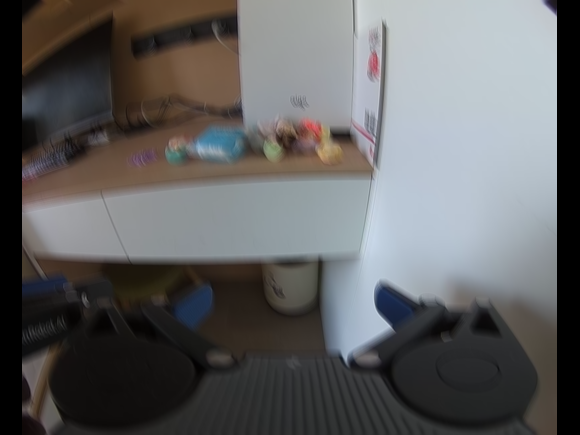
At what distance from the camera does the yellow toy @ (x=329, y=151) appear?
13.6 inches
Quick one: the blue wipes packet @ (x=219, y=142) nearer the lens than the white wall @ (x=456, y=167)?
no
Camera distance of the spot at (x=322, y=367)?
2.3 inches
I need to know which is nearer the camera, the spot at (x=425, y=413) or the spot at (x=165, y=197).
the spot at (x=425, y=413)
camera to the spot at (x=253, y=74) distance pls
15.1 inches
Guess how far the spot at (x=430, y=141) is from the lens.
8.0 inches
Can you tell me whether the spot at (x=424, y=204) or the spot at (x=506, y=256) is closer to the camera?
the spot at (x=506, y=256)
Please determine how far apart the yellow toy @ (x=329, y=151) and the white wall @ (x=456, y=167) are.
7.9 inches
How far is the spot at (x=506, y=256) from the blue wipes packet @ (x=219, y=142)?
14.9 inches
